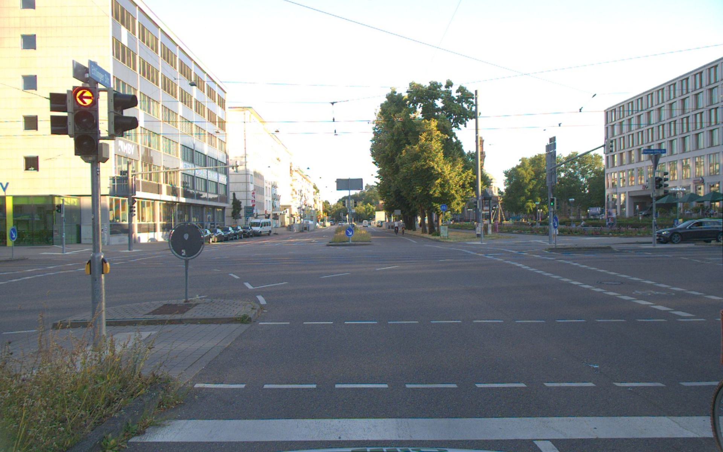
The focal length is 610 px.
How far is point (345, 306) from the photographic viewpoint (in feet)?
38.2

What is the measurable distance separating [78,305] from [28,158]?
46276 millimetres

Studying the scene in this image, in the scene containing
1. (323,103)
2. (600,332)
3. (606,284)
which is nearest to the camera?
(600,332)

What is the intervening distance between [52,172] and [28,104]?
19.6 feet

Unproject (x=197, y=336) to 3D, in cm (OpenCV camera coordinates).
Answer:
(-240, 154, 861)

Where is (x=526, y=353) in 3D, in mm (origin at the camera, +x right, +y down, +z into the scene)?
(1951, 1534, 7475)

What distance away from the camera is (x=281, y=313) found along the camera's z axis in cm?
1072

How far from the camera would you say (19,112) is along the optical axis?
52.3 m

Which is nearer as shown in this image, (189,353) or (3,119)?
(189,353)

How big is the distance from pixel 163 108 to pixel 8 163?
18.7 metres

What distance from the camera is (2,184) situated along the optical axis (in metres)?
52.2

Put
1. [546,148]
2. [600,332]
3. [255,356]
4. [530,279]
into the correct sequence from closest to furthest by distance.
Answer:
[255,356] → [600,332] → [530,279] → [546,148]

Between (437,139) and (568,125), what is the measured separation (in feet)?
110

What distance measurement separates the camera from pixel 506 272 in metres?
18.2

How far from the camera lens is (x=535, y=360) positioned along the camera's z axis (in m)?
7.12

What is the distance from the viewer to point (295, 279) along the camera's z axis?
1683cm

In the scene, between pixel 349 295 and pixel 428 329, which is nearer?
pixel 428 329

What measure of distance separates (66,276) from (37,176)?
124 ft

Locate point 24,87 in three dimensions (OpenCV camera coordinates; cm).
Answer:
(-2960, -1104, 5249)

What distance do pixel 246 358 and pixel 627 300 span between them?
8.58 metres

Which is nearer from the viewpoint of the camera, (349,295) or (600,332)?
(600,332)

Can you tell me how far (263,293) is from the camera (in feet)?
45.2

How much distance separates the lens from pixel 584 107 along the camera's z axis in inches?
904
